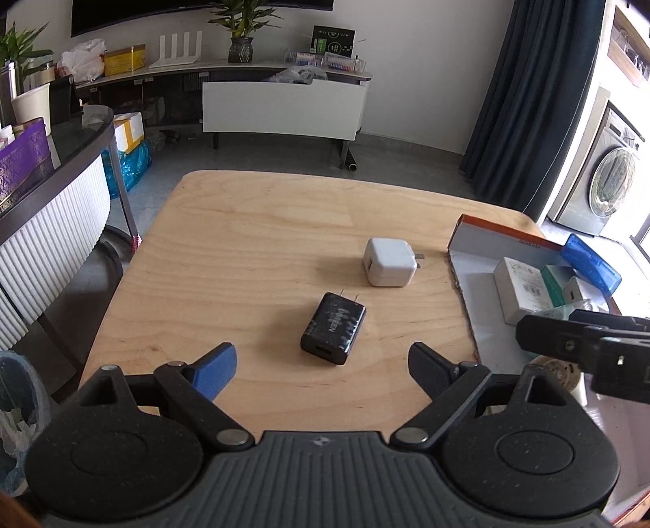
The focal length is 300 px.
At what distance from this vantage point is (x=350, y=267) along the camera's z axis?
0.816 feet

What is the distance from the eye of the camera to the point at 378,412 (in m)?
0.164

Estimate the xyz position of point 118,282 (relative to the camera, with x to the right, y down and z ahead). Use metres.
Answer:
(-0.460, -0.002, 0.584)

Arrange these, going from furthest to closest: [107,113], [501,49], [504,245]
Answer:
1. [501,49]
2. [107,113]
3. [504,245]

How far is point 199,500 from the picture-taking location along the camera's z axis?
4.1cm

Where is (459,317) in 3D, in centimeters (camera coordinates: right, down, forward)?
(11.0, 2.8, 22.6)

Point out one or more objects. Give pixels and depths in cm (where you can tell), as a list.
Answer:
- blue case (591,264)
- box (504,238): 26.8 cm
- black charger (334,328): 18.4 cm
- wooden table (252,252): 24.6 cm
- white charger (390,263): 22.4 cm

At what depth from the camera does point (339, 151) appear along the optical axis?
124.5 cm

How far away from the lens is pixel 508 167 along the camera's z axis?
3.243 ft

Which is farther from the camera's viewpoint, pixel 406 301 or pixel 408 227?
pixel 408 227

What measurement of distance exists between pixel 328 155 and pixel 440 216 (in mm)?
981

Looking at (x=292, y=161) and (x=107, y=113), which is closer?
(x=107, y=113)

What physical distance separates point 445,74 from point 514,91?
333mm

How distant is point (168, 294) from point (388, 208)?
240mm

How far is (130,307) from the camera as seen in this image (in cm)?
18.7

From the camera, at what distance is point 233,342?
7.24 inches

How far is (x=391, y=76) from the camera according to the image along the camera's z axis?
3.571 ft

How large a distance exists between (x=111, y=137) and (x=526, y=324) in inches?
21.59
